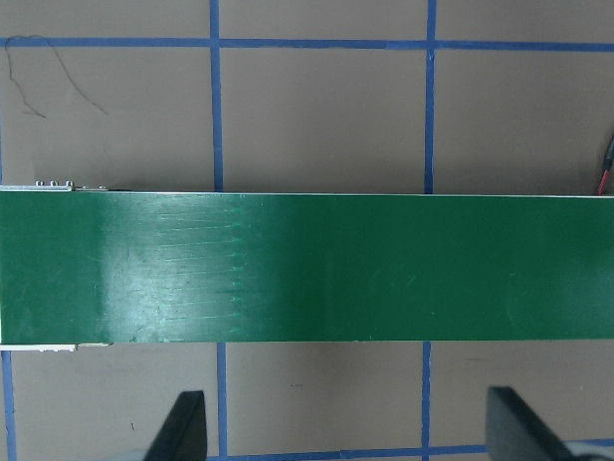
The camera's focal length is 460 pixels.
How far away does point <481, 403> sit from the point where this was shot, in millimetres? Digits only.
552

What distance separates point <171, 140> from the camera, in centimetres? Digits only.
51.5

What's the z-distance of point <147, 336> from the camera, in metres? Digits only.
0.458

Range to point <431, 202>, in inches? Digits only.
18.2

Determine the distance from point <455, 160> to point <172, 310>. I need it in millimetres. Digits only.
353

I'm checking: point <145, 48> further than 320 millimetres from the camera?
yes

